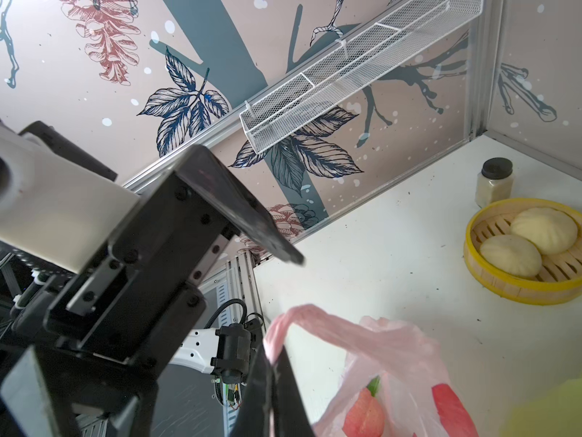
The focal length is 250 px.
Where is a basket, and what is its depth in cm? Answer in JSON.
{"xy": [489, 223], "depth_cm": 46.0}
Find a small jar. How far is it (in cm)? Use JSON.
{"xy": [494, 185], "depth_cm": 46.0}
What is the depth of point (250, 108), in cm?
48.9
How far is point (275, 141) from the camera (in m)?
0.468
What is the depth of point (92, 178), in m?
0.114
